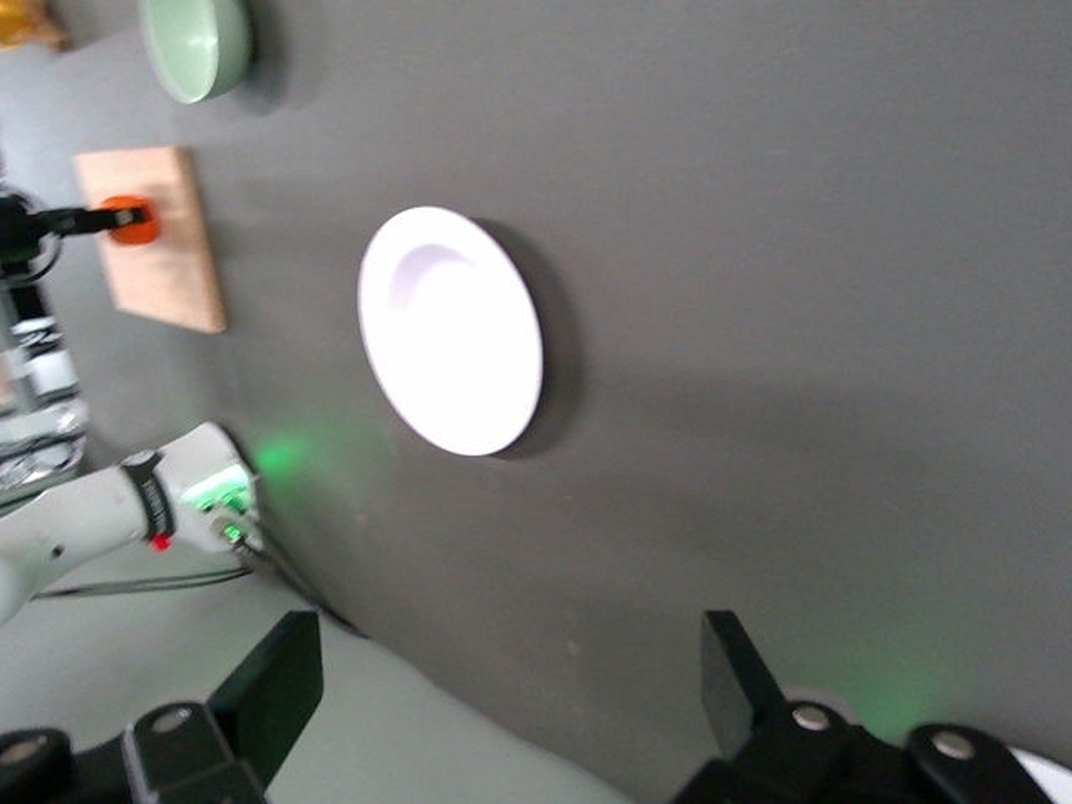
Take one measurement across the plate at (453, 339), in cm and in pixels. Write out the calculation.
Real size ≈ 21.7 cm
Edges: (410, 209), (491, 452)
Apparent size = √((491 − 410)² + (452 − 209)²) = 256 px
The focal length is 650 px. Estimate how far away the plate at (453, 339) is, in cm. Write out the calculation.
Distance = focal length × real size ÷ apparent size = 650 × 21.7 ÷ 256 = 55.1 cm
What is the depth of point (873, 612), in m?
0.431
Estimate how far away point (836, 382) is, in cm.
40.1
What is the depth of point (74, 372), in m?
1.407
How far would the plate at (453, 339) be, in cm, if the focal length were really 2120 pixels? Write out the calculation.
Distance = focal length × real size ÷ apparent size = 2120 × 21.7 ÷ 256 = 179.7 cm
